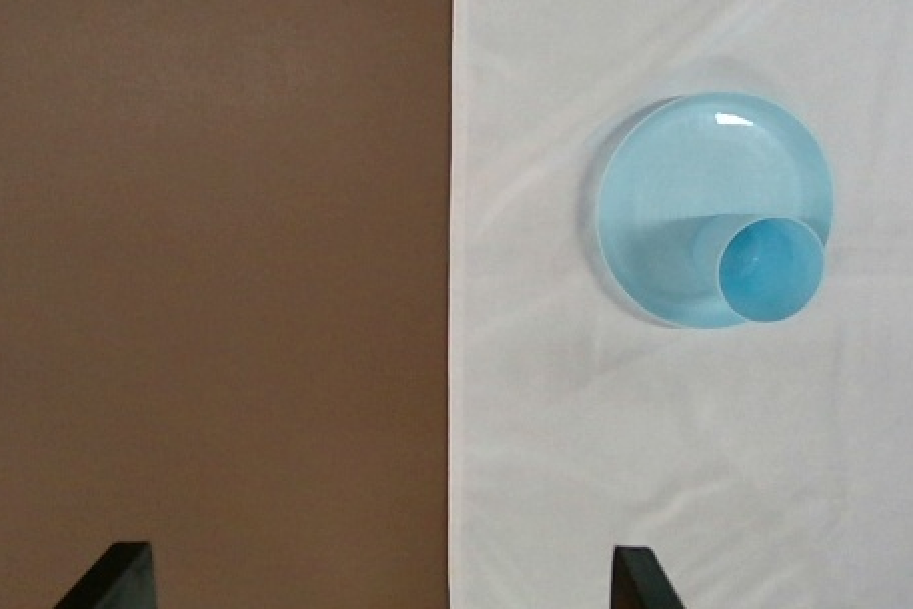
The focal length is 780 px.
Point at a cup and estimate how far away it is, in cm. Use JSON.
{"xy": [771, 265], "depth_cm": 56.4}
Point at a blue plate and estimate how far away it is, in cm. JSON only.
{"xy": [675, 199], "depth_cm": 61.3}
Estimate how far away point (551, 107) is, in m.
0.603
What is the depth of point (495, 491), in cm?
67.0
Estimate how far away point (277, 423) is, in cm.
66.1
